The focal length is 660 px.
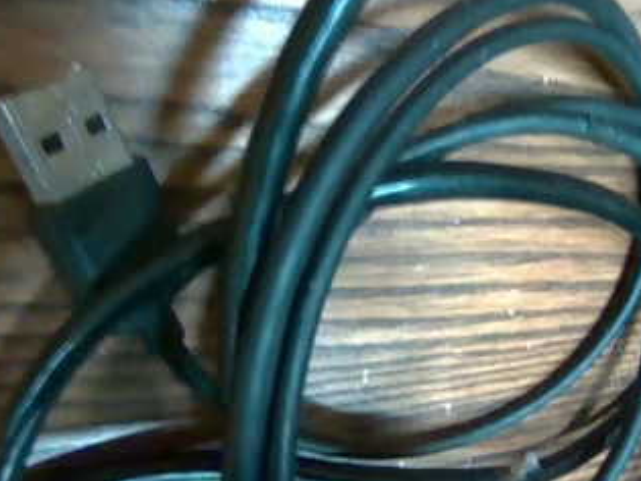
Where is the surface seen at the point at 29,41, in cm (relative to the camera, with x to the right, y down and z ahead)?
(-3.4, -2.3, 8.4)

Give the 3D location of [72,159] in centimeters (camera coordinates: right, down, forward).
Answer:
(-3.1, -1.0, 8.7)

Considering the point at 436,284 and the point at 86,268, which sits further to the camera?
the point at 436,284

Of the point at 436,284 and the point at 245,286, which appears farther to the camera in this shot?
the point at 436,284

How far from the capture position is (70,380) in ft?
0.310

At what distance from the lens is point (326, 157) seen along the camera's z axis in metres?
0.086

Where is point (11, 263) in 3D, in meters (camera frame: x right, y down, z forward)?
(-0.040, 0.003, 0.091)

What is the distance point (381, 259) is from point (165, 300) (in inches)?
1.36

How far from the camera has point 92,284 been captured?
90 mm

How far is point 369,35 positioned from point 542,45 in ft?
0.100

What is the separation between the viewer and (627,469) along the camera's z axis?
148mm

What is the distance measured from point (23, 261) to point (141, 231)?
1.5 cm

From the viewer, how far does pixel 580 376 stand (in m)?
0.133

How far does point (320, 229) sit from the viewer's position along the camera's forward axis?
86 millimetres

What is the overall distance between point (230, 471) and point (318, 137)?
1.89 inches

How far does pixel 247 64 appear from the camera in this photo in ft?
0.303

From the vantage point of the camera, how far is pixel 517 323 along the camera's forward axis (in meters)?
0.122

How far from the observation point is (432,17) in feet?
0.306

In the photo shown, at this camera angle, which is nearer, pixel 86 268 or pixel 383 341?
pixel 86 268

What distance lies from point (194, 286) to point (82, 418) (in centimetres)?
2.5

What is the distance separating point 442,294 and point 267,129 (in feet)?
0.150
